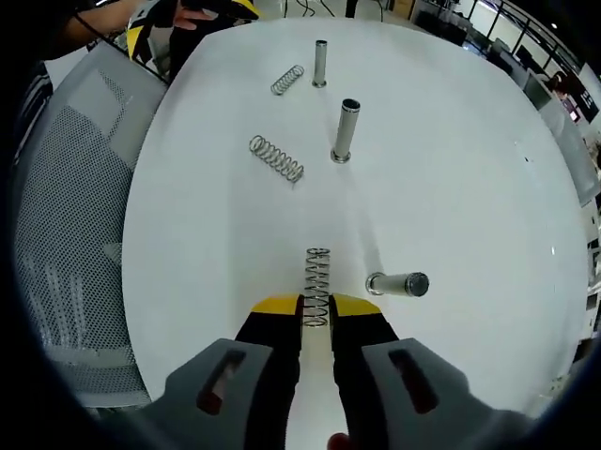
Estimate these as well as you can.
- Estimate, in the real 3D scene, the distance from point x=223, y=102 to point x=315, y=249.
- 8.0 inches
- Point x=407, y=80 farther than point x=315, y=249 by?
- 4.1 inches
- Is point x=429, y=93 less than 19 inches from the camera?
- Yes
